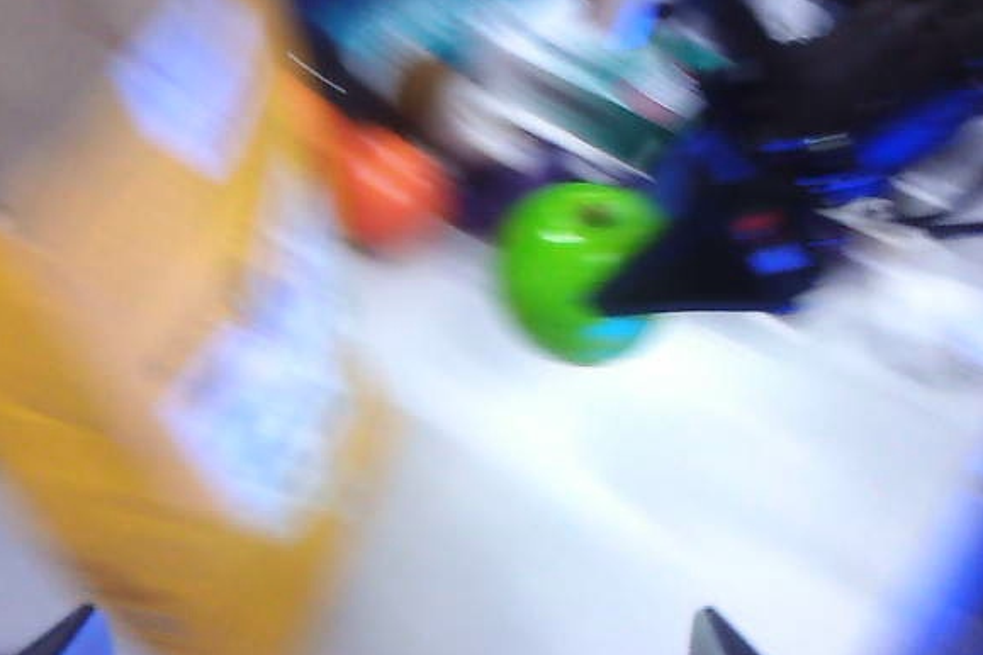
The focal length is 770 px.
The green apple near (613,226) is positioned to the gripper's right.
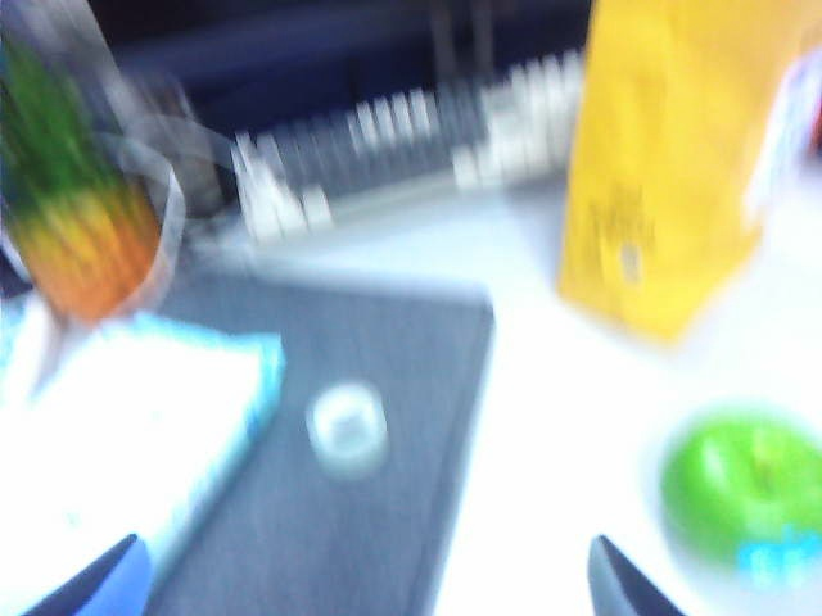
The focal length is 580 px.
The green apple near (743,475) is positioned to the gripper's right.
